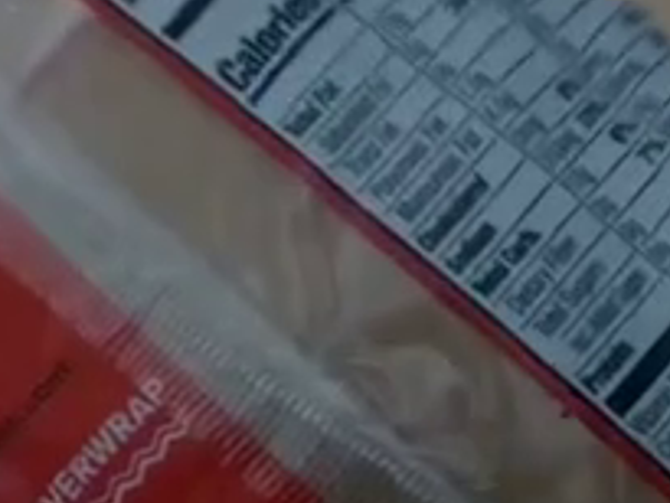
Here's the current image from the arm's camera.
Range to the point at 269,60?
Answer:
11.2cm
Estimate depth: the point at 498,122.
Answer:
10.6cm
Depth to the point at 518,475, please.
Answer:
9.8cm
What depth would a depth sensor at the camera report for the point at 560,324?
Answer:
10.0cm
